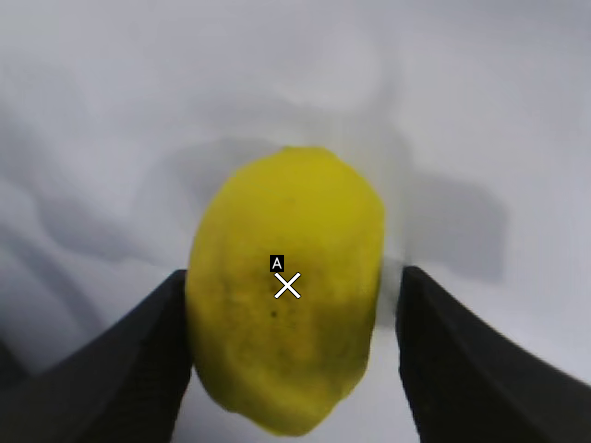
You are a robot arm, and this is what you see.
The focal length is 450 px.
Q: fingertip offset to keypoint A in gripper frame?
left 2 mm; up 23 mm; back 27 mm
